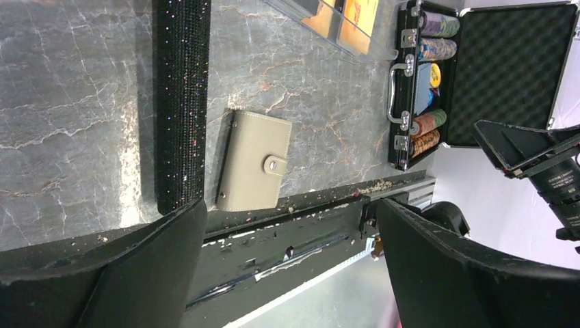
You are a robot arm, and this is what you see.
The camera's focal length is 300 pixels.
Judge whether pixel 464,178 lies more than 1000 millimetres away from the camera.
no
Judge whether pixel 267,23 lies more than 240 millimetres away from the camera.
yes
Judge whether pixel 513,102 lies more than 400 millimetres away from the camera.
yes
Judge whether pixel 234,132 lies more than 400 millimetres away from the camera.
no
